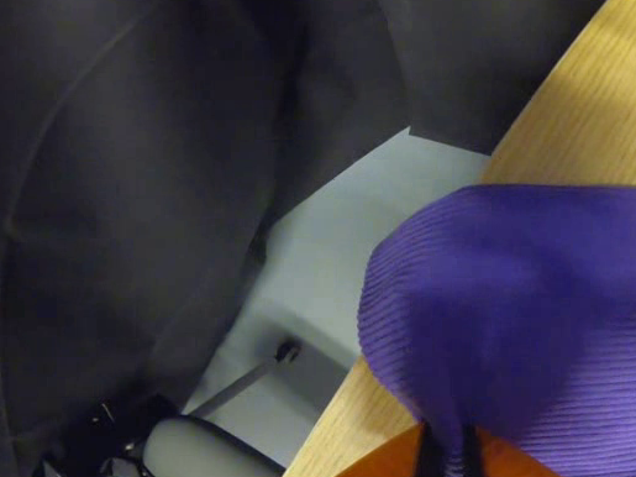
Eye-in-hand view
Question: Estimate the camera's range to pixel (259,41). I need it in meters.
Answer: about 0.49 m

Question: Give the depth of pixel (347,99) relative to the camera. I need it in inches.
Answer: about 29 in

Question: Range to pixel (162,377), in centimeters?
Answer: about 74 cm

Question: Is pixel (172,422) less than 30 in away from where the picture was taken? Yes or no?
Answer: yes

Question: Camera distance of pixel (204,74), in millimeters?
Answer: about 428 mm

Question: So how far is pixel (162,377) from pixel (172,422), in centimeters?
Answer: about 25 cm

